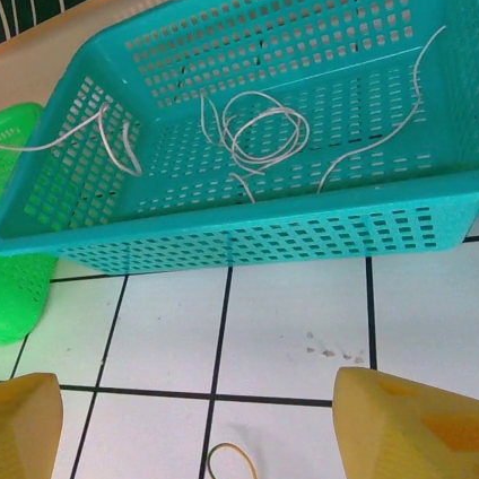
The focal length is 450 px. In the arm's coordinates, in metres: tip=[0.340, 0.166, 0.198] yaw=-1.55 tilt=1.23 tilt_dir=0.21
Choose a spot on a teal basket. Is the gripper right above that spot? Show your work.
Teal basket: at (319, 32)
Going straight down, the gripper lands: below the picture
Offset right in the picture ≈ 0.060 m
Offset up in the picture ≈ 0.341 m
Picture right, in the arm's axes = (cos(yaw), sin(yaw)) = (cos(-1.55), sin(-1.55)) = (0.021, -1.000)
Picture up, in the arm's axes = (-sin(yaw), cos(yaw)) = (1.000, 0.021)
Move = offset right × picture right + offset up × picture up = 0.060 × (0.021, -1.000) + 0.341 × (1.000, 0.021) = (0.342, -0.053) m
Target = tip + move = (0.340, 0.166) + (0.342, -0.053) = (0.682, 0.113) m
Distance to move = √(0.342² + (-0.053)²) = 0.346 m
Lined up (within 0.02 m)? 0.346 ≥ 0.02, so no
